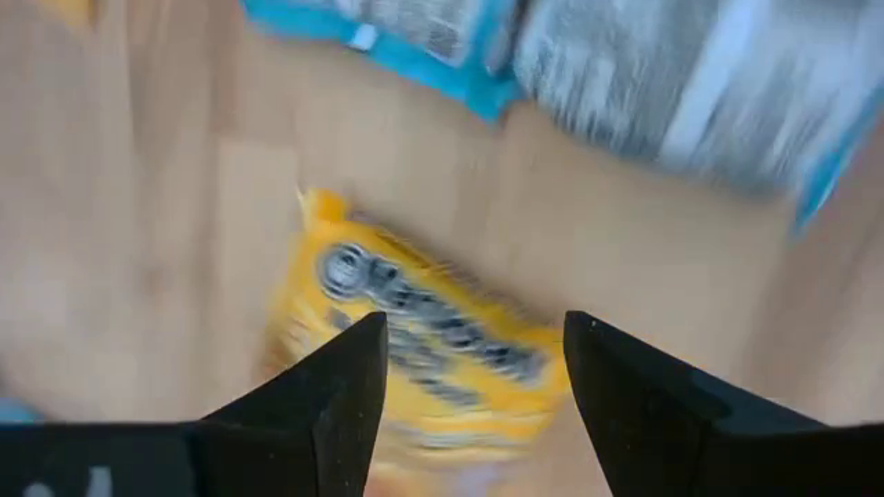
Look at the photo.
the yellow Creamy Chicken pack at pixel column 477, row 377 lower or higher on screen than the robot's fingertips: lower
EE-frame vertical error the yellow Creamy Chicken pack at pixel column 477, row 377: down: 67mm
